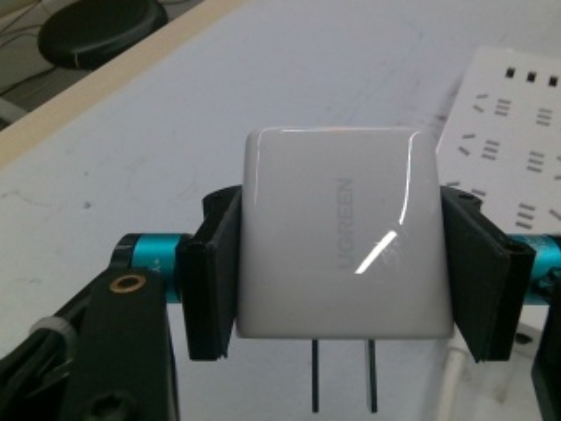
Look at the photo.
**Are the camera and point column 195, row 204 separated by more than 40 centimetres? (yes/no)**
no

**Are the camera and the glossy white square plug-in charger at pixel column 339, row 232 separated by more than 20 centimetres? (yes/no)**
no

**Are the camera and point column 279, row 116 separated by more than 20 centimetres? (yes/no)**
yes

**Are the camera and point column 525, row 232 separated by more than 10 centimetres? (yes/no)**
yes

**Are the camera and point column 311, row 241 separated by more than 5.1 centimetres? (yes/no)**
yes

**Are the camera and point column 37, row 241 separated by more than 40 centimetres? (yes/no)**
no

